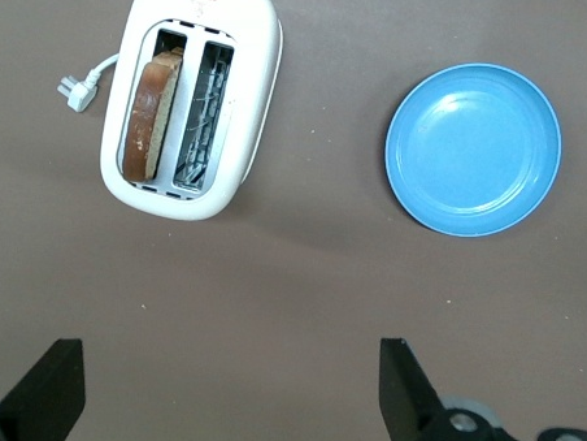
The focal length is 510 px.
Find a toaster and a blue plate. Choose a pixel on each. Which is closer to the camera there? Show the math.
Toaster: pixel (194, 89), depth ≈ 43.4 cm
Blue plate: pixel (473, 148), depth ≈ 58.1 cm
Depths: 43.4 < 58.1
Closer: toaster
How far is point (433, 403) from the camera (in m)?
0.12
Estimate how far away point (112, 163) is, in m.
0.44
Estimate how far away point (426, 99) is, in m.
0.57
